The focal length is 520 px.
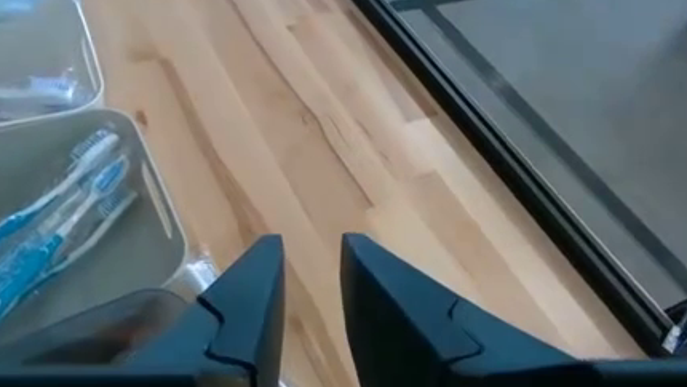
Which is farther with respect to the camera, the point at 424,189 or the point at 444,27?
the point at 444,27

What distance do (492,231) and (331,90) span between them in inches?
7.62

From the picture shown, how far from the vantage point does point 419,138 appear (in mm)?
493

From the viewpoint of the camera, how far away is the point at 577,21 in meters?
2.328

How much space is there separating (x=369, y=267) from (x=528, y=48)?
2.241 metres

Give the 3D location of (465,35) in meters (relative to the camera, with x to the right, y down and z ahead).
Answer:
(0.472, -0.617, 2.094)

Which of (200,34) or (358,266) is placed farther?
(200,34)

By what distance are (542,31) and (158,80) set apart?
6.895 ft

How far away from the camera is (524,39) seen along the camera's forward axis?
7.106ft

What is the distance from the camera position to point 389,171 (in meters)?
0.461

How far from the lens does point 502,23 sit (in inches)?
86.66

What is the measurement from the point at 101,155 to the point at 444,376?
0.305 metres

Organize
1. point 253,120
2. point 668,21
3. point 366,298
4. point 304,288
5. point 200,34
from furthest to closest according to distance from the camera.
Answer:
point 668,21, point 200,34, point 253,120, point 304,288, point 366,298

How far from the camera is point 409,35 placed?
1.826ft

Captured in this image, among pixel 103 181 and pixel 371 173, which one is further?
pixel 371 173

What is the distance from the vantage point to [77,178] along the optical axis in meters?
0.309

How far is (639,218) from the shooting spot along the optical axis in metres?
1.742

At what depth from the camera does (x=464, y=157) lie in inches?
19.36

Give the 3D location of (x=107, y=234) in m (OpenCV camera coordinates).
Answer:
(-0.162, 0.028, 0.344)

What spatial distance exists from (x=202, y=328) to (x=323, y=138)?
1.330 ft

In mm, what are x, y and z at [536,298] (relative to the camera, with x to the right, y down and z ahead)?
(144, 79, 422)

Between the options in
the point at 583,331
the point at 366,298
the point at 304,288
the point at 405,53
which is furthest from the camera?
the point at 405,53
